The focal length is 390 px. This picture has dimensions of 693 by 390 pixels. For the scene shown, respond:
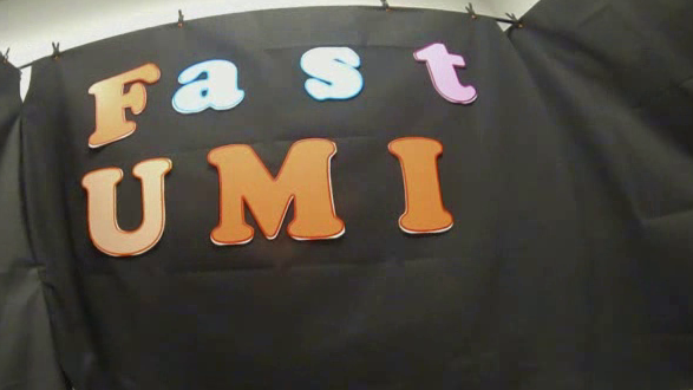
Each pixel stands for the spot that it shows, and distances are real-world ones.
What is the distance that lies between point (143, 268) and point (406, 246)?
2.632 ft

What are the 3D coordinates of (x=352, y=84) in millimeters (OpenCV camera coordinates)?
(38, -433, 1284)

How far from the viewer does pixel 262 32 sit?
1.36 metres

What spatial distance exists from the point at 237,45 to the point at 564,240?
54.21 inches

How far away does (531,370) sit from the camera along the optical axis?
3.408 ft

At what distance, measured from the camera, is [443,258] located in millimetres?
1125

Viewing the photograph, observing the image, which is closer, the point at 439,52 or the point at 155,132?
the point at 155,132

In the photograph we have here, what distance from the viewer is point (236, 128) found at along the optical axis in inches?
46.95

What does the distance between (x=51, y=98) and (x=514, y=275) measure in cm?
186.1

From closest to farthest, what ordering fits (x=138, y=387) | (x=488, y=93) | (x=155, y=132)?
1. (x=138, y=387)
2. (x=155, y=132)
3. (x=488, y=93)

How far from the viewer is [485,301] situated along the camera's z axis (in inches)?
43.23

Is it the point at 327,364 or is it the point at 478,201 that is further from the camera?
the point at 478,201

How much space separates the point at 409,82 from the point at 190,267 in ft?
3.33

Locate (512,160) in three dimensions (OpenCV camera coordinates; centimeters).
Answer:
(57.4, -15.6, 124.1)

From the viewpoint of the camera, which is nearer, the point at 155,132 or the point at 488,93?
the point at 155,132

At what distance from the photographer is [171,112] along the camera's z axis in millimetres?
1207

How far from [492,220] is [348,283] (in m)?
0.52

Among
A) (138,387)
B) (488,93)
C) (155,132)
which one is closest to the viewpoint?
(138,387)

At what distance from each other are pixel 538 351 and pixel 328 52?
134.8 centimetres

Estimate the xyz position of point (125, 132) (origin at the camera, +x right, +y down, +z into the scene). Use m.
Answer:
(-0.740, -0.280, 1.176)

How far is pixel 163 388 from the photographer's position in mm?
944

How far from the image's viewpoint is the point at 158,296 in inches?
40.02

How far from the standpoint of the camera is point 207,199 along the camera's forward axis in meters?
1.11
